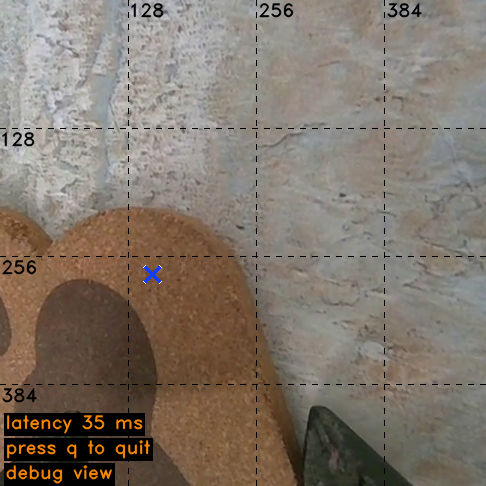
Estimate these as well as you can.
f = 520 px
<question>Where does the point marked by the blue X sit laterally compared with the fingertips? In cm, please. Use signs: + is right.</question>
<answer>-0.8</answer>
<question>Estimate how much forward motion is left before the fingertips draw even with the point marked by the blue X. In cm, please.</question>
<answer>1.8</answer>
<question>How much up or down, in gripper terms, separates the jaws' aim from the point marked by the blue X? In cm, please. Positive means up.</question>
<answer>2.4</answer>
